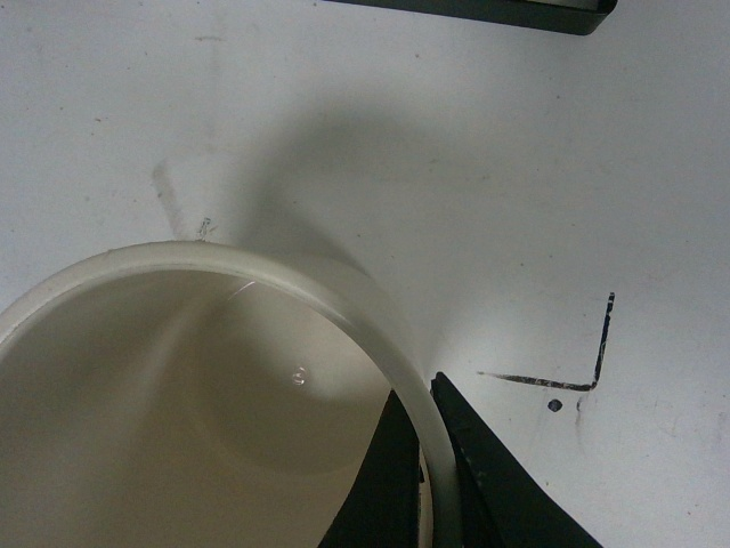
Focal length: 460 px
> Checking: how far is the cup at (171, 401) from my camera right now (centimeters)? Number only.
14.0
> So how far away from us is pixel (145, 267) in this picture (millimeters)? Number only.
72
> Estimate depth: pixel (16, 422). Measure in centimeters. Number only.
8.8
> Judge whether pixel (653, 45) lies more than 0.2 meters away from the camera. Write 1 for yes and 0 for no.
0
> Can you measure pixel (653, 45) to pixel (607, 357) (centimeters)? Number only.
10.5
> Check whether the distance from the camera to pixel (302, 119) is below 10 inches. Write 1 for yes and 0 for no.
1
